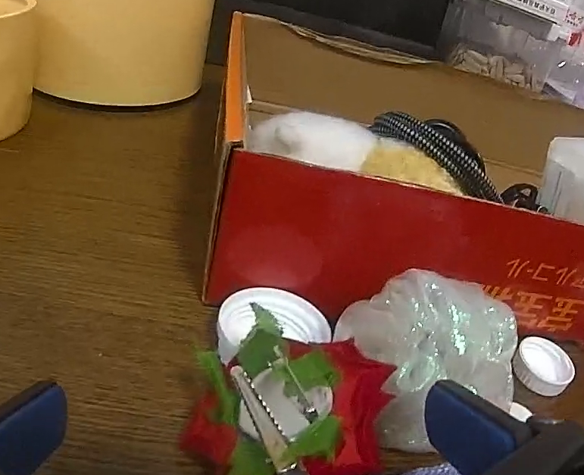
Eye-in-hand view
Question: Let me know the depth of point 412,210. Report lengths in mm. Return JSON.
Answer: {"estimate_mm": 199}

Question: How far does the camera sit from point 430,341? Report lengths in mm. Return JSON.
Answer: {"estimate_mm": 165}

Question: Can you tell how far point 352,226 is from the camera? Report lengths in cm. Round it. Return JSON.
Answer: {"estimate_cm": 20}

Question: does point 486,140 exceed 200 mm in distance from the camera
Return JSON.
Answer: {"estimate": true}

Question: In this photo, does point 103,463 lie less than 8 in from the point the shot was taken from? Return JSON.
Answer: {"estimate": true}

